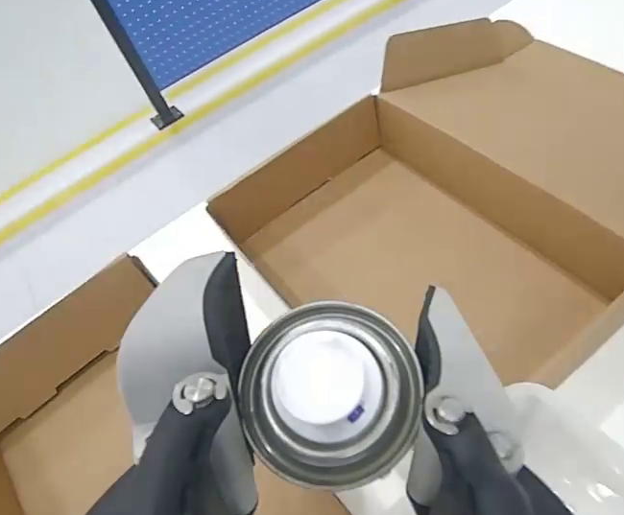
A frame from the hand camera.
metal can position in the image: <331, 405>
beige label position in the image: Not in frame.
dist point <619, 64> to point <348, 152>: 346 millimetres.
